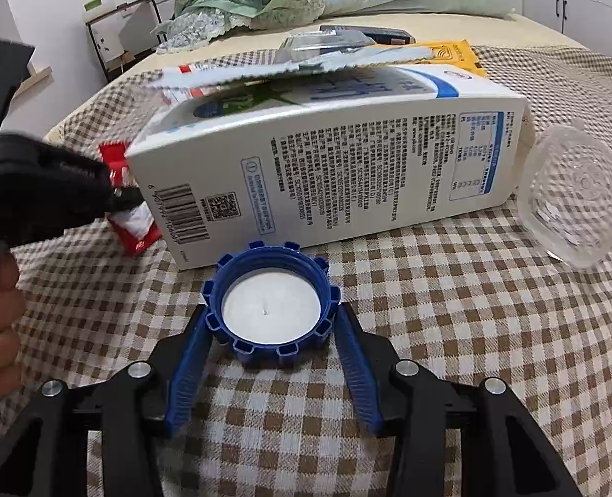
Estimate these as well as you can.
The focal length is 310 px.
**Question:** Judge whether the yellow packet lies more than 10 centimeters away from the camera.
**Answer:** yep

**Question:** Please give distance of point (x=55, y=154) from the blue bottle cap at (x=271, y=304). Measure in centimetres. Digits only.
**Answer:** 11.1

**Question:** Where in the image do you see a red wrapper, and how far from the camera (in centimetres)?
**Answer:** (x=131, y=230), 16.0 centimeters

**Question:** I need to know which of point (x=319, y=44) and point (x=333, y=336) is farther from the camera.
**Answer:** point (x=319, y=44)

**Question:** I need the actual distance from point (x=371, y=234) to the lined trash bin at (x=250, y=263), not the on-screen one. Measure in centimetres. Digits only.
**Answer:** not in view

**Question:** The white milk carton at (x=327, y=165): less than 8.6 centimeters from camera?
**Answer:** nope

